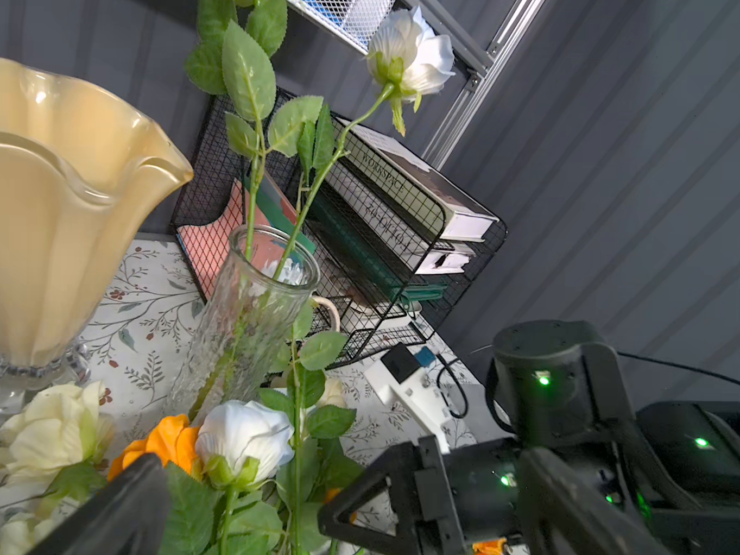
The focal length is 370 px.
### The cream-yellow wavy-rimmed vase at (x=55, y=165), left or right of the fingertips, and how much?
14 cm to the left.

### The ruffled orange marigold at (x=171, y=440), left or right of the fingertips, and how much?
13 cm to the left.

### The green stem at (x=388, y=89), left or right of the fingertips, and how much?
4 cm to the right.

### Point the gripper at the cream-yellow wavy-rimmed vase at (x=55, y=165): going by the camera picture, up or down?
Up.

### In its own camera frame, must the tool tip rise or drop to point straight at the green stem at (x=388, y=89)?
Up.

